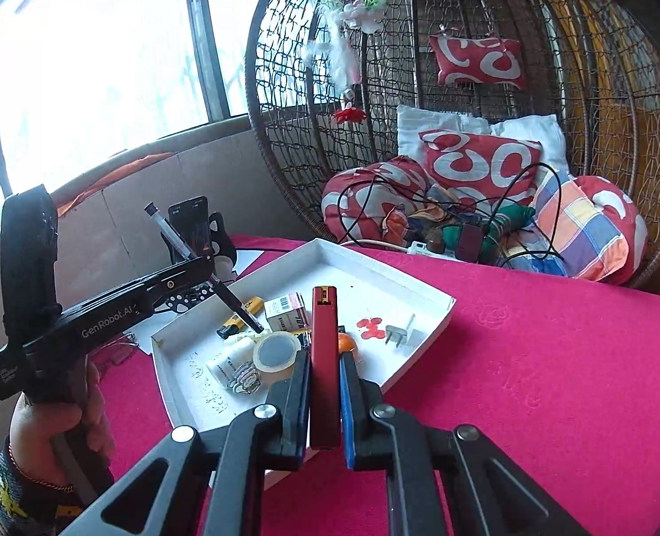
From where the picture was taken, the small white barcoded box at pixel (285, 316) is about 31.7 cm away.
The magenta tablecloth at pixel (548, 364) has a depth from the camera of 21.3 cm.
The grey plug adapter at pixel (396, 334) and the small white barcoded box at pixel (285, 316) are 13.1 cm apart.
The distance of the orange round fruit at pixel (347, 342) from the slim dark-red rectangular case at pixel (324, 369) is about 16.5 cm.
Straight-line distance, the surface at (487, 164) to the magenta tablecloth at pixel (548, 364): 61.8 cm.
The nearer to the camera, of the orange round fruit at pixel (347, 342) and the slim dark-red rectangular case at pixel (324, 369), is the slim dark-red rectangular case.
Of the surface at (463, 359) and the surface at (487, 164), the camera is farther from the surface at (487, 164).
From the look of it, the grey plug adapter at pixel (396, 334) is 28.2 cm from the camera.
